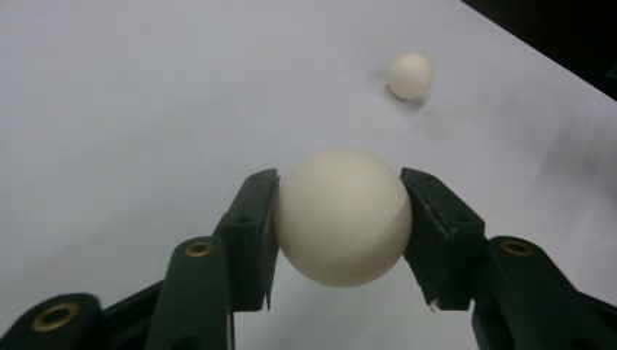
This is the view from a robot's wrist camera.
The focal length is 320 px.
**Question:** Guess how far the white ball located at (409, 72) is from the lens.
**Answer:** about 26.8cm

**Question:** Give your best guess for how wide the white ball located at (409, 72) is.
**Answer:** about 3.8cm

